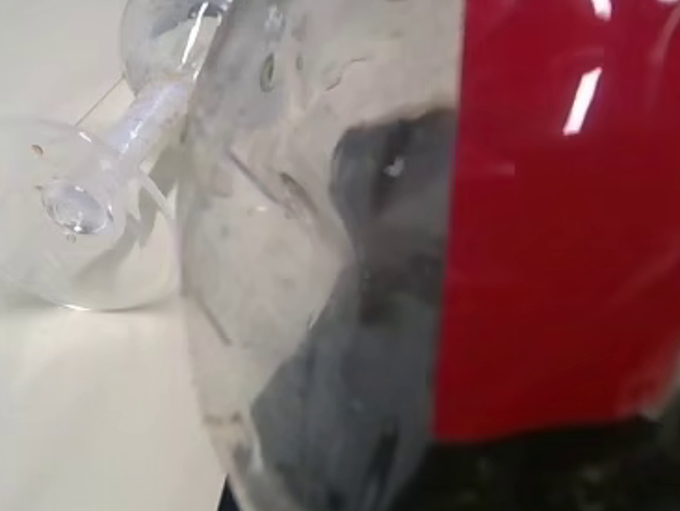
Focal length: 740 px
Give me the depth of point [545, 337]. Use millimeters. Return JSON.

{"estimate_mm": 72}

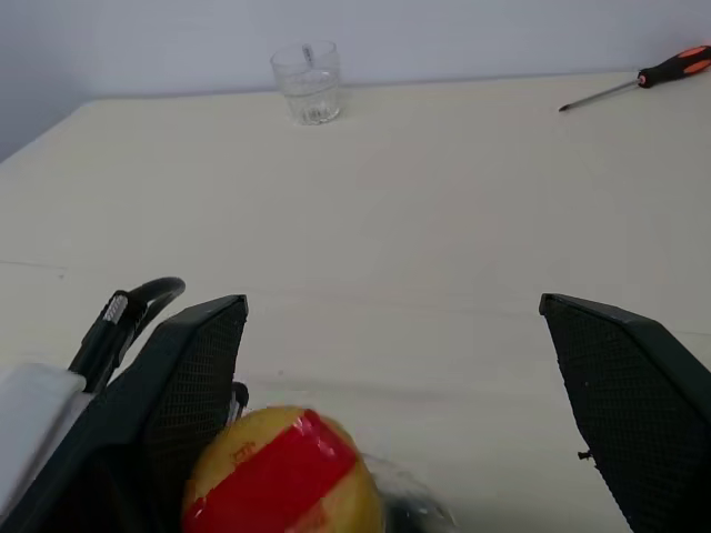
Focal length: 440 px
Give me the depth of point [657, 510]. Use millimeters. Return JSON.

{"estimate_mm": 66}

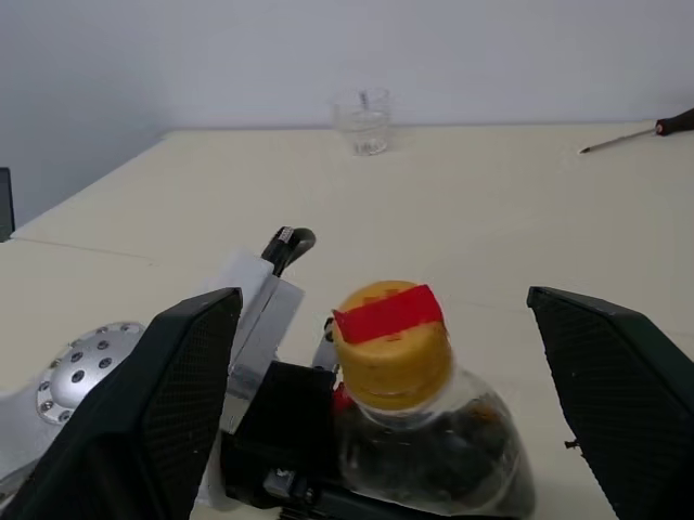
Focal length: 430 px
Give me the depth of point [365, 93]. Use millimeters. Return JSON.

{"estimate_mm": 641}

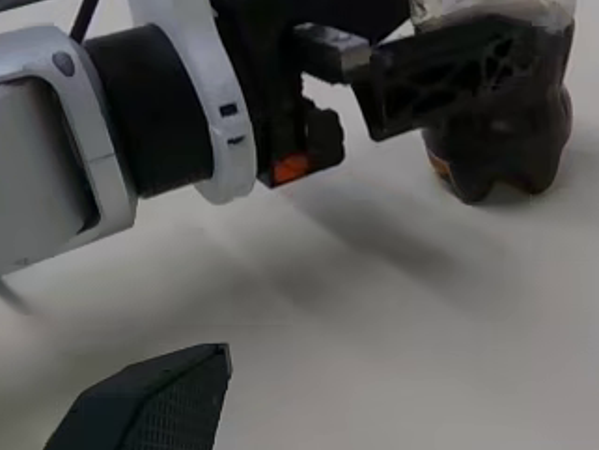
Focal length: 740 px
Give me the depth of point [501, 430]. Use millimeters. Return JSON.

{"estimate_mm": 196}

